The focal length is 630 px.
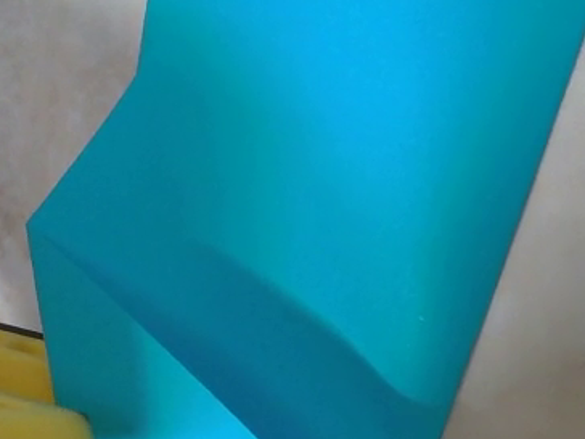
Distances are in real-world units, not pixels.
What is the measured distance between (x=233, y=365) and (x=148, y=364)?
0.017m

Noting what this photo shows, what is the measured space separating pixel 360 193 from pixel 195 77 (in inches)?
1.95

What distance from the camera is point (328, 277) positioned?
4.19 inches

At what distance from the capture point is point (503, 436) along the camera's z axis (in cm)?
9.0

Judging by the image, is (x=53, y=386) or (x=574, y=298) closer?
(x=574, y=298)

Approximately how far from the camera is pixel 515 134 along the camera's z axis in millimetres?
89

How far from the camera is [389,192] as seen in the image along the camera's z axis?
100mm

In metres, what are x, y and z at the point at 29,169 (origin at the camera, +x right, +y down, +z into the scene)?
(-0.080, -0.015, 0.193)

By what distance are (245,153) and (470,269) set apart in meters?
0.049

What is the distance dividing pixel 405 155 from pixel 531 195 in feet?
0.065

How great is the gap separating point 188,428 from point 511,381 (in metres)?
0.058

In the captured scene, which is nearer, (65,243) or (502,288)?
(502,288)

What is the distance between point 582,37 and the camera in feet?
0.274

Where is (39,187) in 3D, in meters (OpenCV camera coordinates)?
(-0.075, -0.009, 0.189)

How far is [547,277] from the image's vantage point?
0.086 meters

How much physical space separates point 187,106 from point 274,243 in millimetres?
38

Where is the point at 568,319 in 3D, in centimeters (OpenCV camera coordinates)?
(3.7, 1.3, 8.4)

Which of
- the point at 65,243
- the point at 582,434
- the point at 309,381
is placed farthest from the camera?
the point at 65,243

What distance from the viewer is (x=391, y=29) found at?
0.101m

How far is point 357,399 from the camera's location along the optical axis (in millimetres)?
101

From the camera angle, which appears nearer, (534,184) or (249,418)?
(534,184)

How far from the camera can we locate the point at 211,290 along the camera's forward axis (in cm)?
11.9

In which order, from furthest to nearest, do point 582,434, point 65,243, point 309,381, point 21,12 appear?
point 21,12 > point 65,243 > point 309,381 > point 582,434
